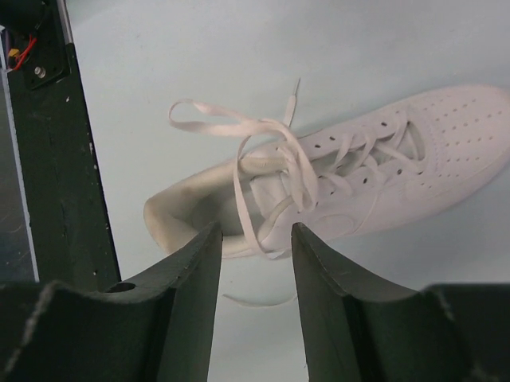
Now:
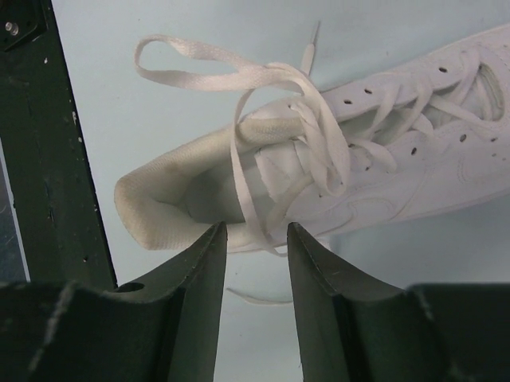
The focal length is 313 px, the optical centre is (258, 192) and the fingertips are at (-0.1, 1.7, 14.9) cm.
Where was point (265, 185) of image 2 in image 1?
[257, 205]
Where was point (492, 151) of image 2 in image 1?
[421, 181]
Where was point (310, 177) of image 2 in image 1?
[291, 199]
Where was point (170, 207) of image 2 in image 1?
[182, 222]
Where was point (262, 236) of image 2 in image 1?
[256, 244]
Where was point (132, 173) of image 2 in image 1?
[158, 194]
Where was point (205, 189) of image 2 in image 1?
[207, 209]
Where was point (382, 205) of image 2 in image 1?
[345, 220]
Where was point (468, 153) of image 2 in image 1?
[404, 182]
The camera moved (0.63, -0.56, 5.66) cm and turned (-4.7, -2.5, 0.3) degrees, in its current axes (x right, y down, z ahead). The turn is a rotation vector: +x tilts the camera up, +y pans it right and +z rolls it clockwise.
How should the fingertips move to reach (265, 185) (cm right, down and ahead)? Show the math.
In image 1: (257, 205)
Lens distortion: small
Corrected for the turn = (257, 205) rotated by (4.7, 2.5, -0.3) degrees = (271, 179)
Shift in x = 271 - 265 = 6 px, too small to triangulate
Estimated depth ~ 18.8 cm
Right of the camera = (x - centre x) * depth / focal length = (265 - 258) * 18.8 / 313 = 0.4 cm
Down from the camera = (y - centre y) * depth / focal length = (185 - 192) * 18.8 / 313 = -0.4 cm
Offset = (right, down, depth) - fingertips = (0.4, -0.4, 18.8) - (-0.1, 1.7, 14.9) = (0.5, -2.1, 3.9) cm
Between the fingers? no
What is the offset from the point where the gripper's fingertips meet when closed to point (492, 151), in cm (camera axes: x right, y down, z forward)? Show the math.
In image 1: (421, 181)
Lens distortion: small
Corrected for the turn = (421, 181) rotated by (4.7, 2.5, -0.3) degrees = (440, 154)
Shift in x = 440 - 492 = -52 px
Pixels from centre = 440 - 258 = 182 px
Depth = (focal length * move right - pixels from centre * move ahead) / shift = (313 * 0.63 - 182 * 5.66) / (-52) = (197.19 - 1030.12) / (-52) = -832.93 / (-52) = 16.0 cm
Right of the camera ~ 12.2 cm
Down from the camera ~ -2.2 cm
Offset = (right, down, depth) - fingertips = (12.2, -2.2, 16.0) - (-0.1, 1.7, 14.9) = (12.3, -3.9, 1.1) cm
Between the fingers? no
